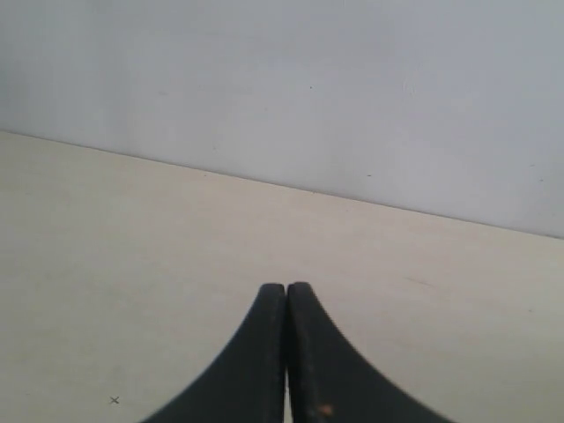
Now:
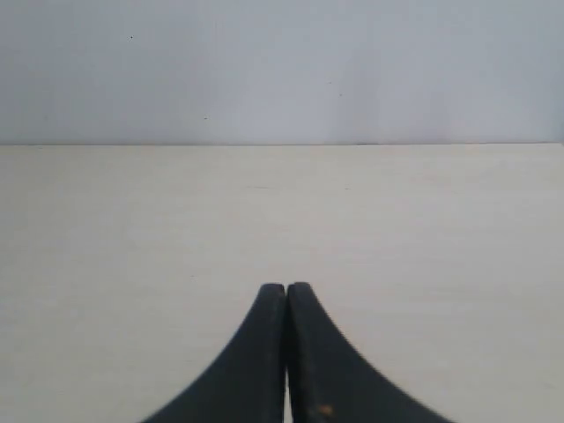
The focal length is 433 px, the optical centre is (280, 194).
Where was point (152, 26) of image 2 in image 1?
[337, 81]
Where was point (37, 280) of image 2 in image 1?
[198, 362]
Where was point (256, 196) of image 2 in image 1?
[420, 296]
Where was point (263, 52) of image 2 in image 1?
[455, 122]
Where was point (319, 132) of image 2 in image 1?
[501, 213]
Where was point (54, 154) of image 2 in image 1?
[219, 187]
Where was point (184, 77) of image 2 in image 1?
[358, 134]
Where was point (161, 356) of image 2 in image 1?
out of view
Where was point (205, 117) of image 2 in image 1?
[371, 175]
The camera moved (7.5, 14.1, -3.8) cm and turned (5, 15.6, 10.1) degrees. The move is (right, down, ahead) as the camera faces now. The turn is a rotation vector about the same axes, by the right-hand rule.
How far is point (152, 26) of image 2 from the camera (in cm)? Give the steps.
Same point in image 1: (337, 81)
Lens distortion: small
Corrected for the turn = (337, 81) rotated by (-5, -15.6, -10.1) degrees = (202, 122)
Parallax in y = 122 - 26 = 96 px
Pixels from centre = 122 - 194 = -72 px
Depth = (focal length * move down - pixels from centre * move ahead) / parallax = (433 * 14.1 - (-72) * (-3.8)) / 96 = (6105.3 - 273.6) / 96 = 5831.7 / 96 = 60.7 cm
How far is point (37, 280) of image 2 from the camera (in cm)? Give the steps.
Same point in image 1: (198, 362)
Lens distortion: small
Corrected for the turn = (198, 362) rotated by (-5, -15.6, -10.1) degrees = (100, 449)
Parallax in y = 449 - 280 = 169 px
Pixels from centre = 449 - 194 = 255 px
Depth = (focal length * move down - pixels from centre * move ahead) / parallax = (433 * 14.1 - 255 * (-3.8)) / 169 = (6105.3 - (-969)) / 169 = 7074.3 / 169 = 41.9 cm
